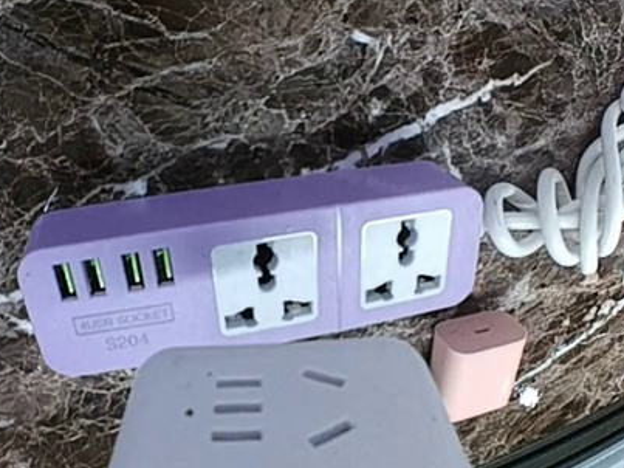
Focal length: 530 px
closer to camera: the surface at (414, 296) or the surface at (65, 76)?
the surface at (65, 76)
I need to know which of the surface at (531, 420) and the surface at (50, 41) is farther from the camera.
the surface at (531, 420)
How far into the scene is the surface at (194, 16), counting from the camera?
15.8 cm
Estimate the distance that separates the surface at (531, 420) and the surface at (50, 41).
32.7 cm
The surface at (400, 17) is how far from the camera?
17.8 cm
How much distance separates the camera from the surface at (87, 98)?
15.8 cm
Estimate the real-world distance between the surface at (65, 76) and the surface at (194, 16).
4.6 cm
